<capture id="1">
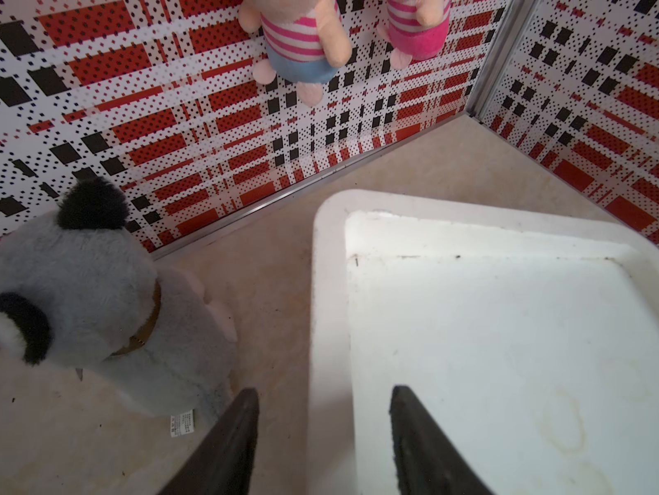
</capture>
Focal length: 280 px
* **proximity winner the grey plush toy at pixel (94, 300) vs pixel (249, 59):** The grey plush toy at pixel (94, 300)
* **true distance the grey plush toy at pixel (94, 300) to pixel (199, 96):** 263 millimeters
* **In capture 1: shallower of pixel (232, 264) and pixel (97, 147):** Pixel (97, 147)
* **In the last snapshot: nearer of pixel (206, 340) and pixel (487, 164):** Pixel (206, 340)
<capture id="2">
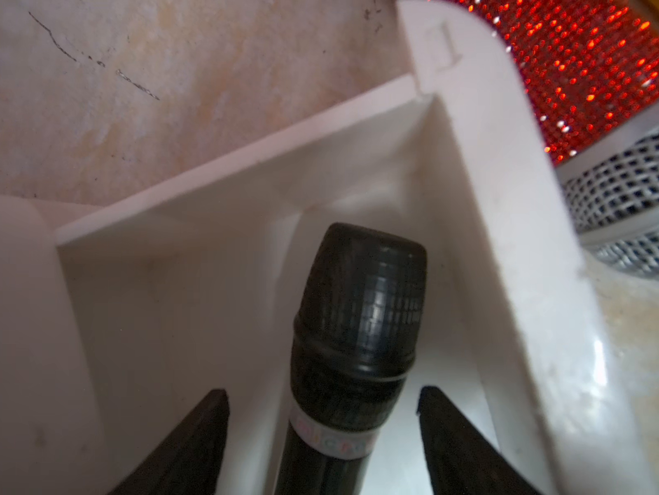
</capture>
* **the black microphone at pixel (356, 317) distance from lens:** 83 millimeters
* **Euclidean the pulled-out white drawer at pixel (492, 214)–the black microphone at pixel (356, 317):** 44 millimeters
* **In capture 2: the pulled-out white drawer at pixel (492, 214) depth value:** 57 millimeters
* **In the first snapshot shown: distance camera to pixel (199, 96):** 347 millimeters
